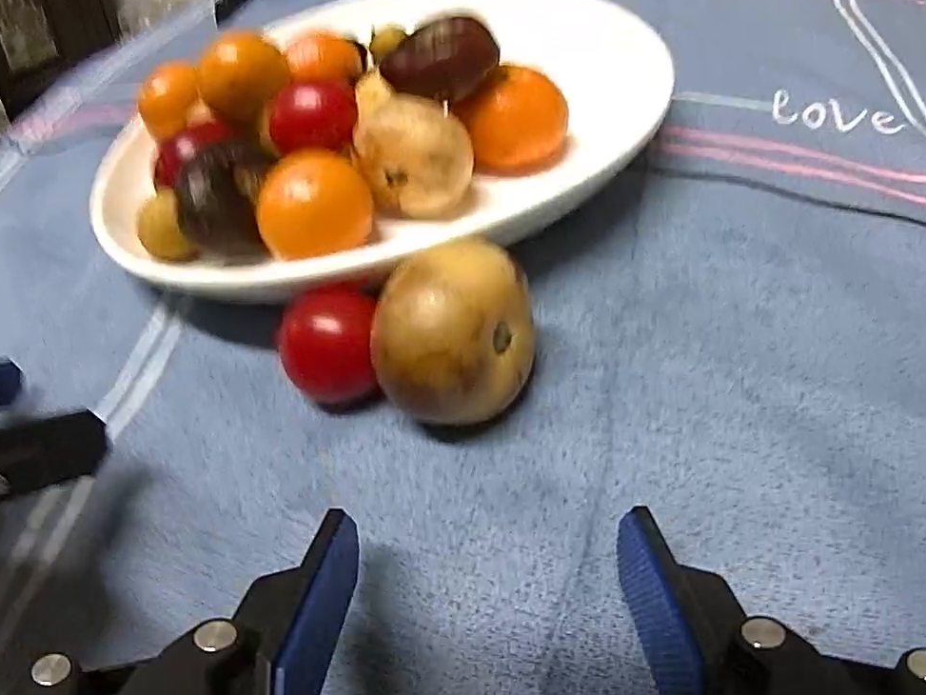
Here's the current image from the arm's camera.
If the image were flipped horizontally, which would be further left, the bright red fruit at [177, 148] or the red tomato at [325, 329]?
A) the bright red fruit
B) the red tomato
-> B
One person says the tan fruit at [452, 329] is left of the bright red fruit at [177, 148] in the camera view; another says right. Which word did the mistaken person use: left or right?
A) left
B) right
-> A
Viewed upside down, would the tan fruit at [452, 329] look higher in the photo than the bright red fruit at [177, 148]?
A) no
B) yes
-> B
